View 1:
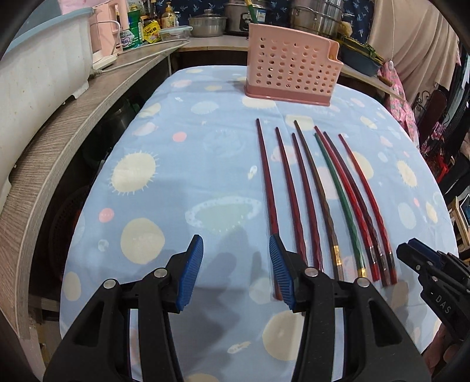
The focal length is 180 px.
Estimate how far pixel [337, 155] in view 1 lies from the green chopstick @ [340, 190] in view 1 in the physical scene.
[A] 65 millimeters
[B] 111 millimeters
A
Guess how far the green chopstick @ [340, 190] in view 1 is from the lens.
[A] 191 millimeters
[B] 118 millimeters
A
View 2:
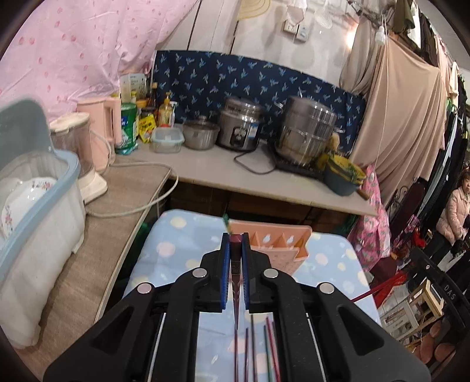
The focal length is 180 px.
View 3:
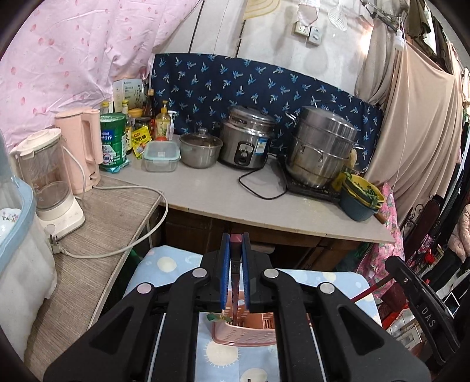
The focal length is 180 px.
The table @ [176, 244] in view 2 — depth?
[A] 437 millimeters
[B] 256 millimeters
A
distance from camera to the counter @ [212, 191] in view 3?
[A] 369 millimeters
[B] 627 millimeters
B
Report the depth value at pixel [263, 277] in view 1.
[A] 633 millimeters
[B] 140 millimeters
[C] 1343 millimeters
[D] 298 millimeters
B
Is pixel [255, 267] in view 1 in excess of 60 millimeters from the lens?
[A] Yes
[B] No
A
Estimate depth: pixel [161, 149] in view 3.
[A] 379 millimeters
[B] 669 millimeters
B
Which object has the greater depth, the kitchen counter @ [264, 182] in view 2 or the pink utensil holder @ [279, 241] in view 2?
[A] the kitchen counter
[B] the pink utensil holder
A
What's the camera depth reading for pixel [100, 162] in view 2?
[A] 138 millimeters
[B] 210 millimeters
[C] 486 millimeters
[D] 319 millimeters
C
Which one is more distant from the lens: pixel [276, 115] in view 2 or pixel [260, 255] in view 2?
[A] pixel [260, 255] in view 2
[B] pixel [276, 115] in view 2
B
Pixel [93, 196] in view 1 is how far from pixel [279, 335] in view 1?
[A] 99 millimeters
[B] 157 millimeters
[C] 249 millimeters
C
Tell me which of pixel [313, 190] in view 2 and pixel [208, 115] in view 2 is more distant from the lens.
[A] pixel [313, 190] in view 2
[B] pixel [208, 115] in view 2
B
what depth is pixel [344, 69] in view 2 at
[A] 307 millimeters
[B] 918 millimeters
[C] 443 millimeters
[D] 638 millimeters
B
